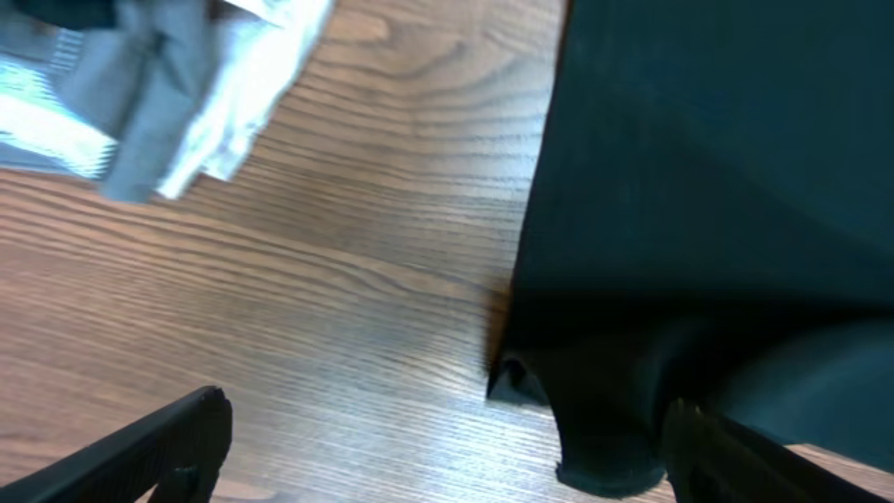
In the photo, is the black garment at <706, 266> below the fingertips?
no
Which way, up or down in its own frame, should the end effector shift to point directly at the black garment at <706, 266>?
down
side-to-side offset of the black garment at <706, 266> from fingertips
right: 14.4 cm
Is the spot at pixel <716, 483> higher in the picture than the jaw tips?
no
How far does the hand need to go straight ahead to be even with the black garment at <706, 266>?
about 15.3 cm
